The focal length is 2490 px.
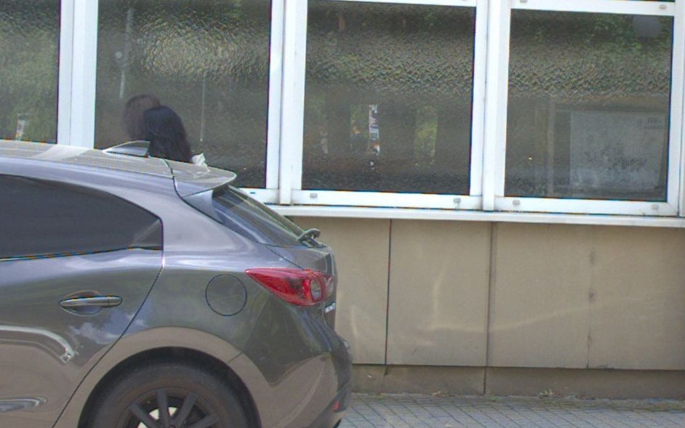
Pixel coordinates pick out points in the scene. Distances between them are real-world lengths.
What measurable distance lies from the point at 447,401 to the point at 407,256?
839 mm

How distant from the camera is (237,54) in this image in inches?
552

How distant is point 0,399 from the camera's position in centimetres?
978

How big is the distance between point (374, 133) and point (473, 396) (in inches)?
63.5

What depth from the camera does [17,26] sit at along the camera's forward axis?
13825mm

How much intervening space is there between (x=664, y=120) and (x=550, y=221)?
193cm

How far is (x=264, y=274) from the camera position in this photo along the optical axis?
1004cm

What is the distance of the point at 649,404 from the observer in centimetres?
1429

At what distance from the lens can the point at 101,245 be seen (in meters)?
9.93

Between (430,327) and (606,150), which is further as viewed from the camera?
(606,150)

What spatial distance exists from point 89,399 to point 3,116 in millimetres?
4270

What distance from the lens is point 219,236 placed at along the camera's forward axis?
32.8 feet

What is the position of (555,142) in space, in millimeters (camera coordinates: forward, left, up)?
(15453, -1326, 441)

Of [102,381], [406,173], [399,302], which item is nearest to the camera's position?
[102,381]

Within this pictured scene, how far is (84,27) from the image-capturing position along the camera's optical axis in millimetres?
13866

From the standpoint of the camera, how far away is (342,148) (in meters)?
15.3

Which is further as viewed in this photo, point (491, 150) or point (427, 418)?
point (491, 150)

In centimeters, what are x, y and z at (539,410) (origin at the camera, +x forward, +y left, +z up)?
(1368, -109, -108)

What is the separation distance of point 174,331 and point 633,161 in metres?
6.14

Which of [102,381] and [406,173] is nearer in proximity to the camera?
[102,381]

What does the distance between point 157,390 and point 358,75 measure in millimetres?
4522

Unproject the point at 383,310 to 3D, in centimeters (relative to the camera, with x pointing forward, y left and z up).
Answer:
(1404, -23, -54)

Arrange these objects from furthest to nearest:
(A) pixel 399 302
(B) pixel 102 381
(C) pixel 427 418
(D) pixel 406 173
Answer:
(D) pixel 406 173
(A) pixel 399 302
(C) pixel 427 418
(B) pixel 102 381
